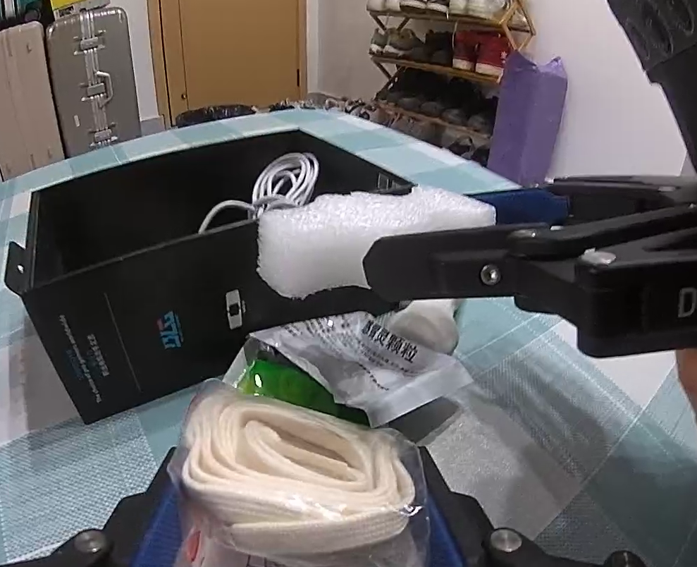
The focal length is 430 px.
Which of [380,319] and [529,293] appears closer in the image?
[529,293]

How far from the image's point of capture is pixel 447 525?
0.260ft

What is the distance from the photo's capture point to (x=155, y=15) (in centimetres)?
176.8

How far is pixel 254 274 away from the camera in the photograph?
0.17 m

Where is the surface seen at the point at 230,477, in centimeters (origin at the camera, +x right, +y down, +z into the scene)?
(-2.8, 4.6, 9.3)

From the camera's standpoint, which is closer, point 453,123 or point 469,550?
point 469,550

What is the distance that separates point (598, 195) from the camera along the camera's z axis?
152mm

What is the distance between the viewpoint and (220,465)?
0.317ft

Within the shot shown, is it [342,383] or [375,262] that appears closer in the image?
[375,262]

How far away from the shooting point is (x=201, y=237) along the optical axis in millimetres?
150

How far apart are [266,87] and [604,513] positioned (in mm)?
2648

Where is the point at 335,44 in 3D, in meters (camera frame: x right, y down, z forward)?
(-0.037, -1.406, 2.268)

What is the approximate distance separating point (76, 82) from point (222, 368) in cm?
176.8

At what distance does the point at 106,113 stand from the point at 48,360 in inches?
67.97

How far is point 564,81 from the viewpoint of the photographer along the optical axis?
126.1 centimetres

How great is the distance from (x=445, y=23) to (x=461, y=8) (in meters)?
0.28

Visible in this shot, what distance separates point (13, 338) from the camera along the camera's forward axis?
196 millimetres

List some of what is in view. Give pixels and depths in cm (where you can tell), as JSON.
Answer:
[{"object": "green packet", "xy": [296, 386], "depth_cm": 16.1}, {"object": "clear plastic bag", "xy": [303, 510]}, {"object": "black box", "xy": [134, 312], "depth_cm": 14.8}]
